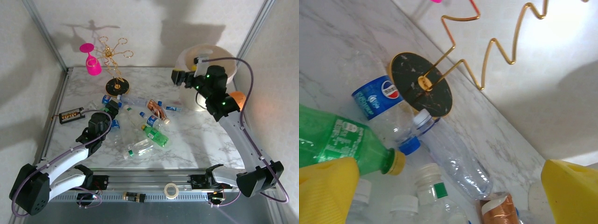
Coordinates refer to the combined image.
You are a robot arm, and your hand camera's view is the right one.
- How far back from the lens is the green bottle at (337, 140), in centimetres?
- 16.8 centimetres
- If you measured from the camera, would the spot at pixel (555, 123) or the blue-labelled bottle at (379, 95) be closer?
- the blue-labelled bottle at (379, 95)
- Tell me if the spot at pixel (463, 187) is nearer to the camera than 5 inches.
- no
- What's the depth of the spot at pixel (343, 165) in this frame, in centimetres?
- 8.3 centimetres
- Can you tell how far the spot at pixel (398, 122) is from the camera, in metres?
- 0.247 metres
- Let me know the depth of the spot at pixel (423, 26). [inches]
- 19.5 inches
